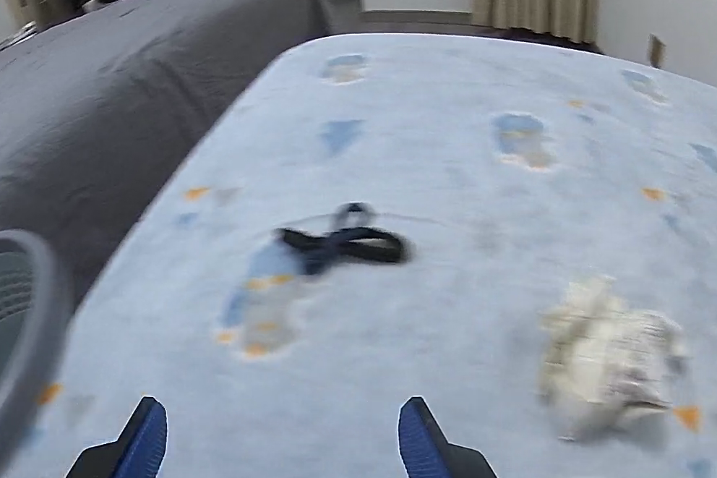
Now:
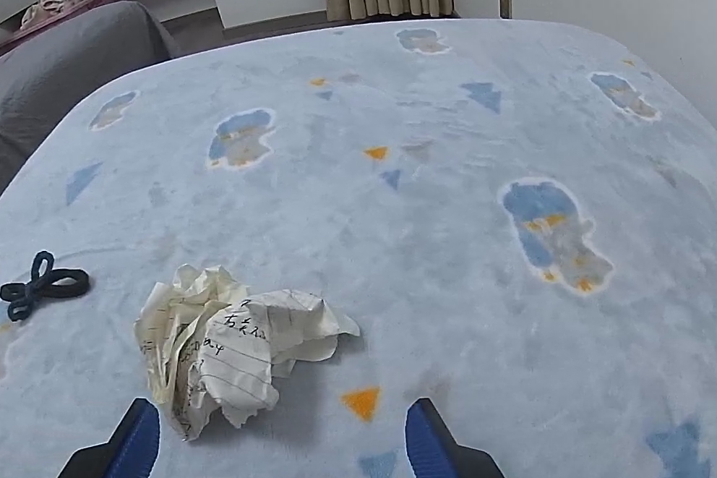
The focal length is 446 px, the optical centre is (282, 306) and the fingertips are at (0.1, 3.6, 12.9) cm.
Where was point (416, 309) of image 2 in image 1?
[711, 346]
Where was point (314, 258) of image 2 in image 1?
[634, 281]
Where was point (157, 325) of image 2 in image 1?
[575, 323]
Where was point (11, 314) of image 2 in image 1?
[304, 266]
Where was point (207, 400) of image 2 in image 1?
[623, 402]
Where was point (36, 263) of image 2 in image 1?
[342, 214]
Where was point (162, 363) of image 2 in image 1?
[578, 360]
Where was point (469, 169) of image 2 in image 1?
out of view
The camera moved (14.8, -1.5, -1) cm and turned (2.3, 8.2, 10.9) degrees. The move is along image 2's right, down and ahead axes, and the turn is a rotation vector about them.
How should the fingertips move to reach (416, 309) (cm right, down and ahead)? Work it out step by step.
In image 1: (711, 346)
Lens distortion: too large to triangulate
Estimated depth ~ 19.7 cm
Right of the camera ~ 6.1 cm
Down from the camera ~ 0.2 cm
Offset = (right, down, depth) - fingertips = (6.1, 0.2, 19.7) - (0.1, 3.6, 12.9) = (6.0, -3.4, 6.8) cm
Is that point where the fingertips would close? no
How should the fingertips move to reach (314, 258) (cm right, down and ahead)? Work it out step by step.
In image 1: (634, 281)
Lens distortion: too large to triangulate
Estimated depth ~ 23.0 cm
Right of the camera = (x - centre x) * depth / focal length = (314 - 282) * 23.0 / 446 = 1.7 cm
Down from the camera = (y - centre y) * depth / focal length = (258 - 306) * 23.0 / 446 = -2.5 cm
Offset = (right, down, depth) - fingertips = (1.7, -2.5, 23.0) - (0.1, 3.6, 12.9) = (1.6, -6.1, 10.1) cm
Is that point where the fingertips would close? no
